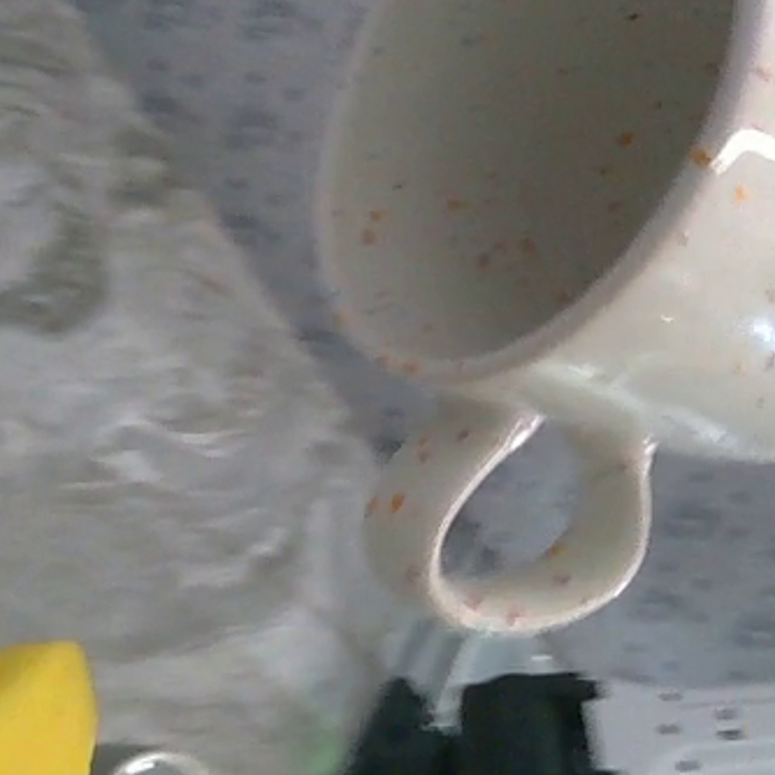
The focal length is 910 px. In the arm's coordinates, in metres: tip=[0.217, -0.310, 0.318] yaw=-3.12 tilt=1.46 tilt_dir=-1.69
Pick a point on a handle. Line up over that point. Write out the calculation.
Handle: at (469, 442)
Where the gripper would land: left of the picture
Offset right in the picture ≈ 0.010 m
Offset up in the picture ≈ 0.050 m
Picture right, in the arm's axes = (cos(yaw), sin(yaw)) = (cos(-3.12), sin(-3.12)) = (-1.000, -0.022)
Picture up, in the arm's axes = (-sin(yaw), cos(yaw)) = (0.022, -1.000)
Move = offset right · picture right + offset up · picture up = 0.010 · (-1.000, -0.022) + 0.050 · (0.022, -1.000) = (-0.009, -0.050) m
New position = tip + move = (0.217, -0.310) + (-0.009, -0.050) = (0.208, -0.360) m
Distance to move = √((-0.009)² + (-0.050)²) = 0.051 m
Lined up already (within 0.02 m)? 0.051 ≥ 0.02, so no
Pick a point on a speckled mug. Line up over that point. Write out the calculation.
Speckled mug: at (623, 70)
Where the gripper would land: left of the picture
Offset right in the picture ≈ 0.000 m
Offset up in the picture ≈ 0.112 m
Picture right, in the arm's axes = (cos(yaw), sin(yaw)) = (cos(-3.12), sin(-3.12)) = (-1.000, -0.022)
Picture up, in the arm's axes = (-sin(yaw), cos(yaw)) = (0.022, -1.000)
Move = offset right · picture right + offset up · picture up = 0.000 · (-1.000, -0.022) + 0.112 · (0.022, -1.000) = (0.002, -0.112) m
New position = tip + move = (0.217, -0.310) + (0.002, -0.112) = (0.219, -0.422) m
Distance to move = √(0.002² + (-0.112)²) = 0.112 m
Lined up already (within 0.02 m)? 0.112 ≥ 0.02, so no
